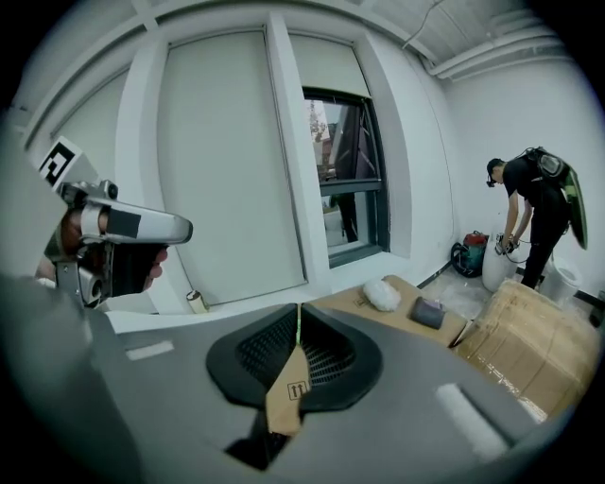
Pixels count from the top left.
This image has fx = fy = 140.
Which is nearest the camera out of pixel x=379, y=235 and pixel x=225, y=116?
Answer:
pixel x=225, y=116
Which is nearest the camera out of pixel x=415, y=275 and pixel x=237, y=126?
Answer:
pixel x=237, y=126
How far off is pixel x=198, y=313 from pixel x=379, y=235?
Answer:
1.624m
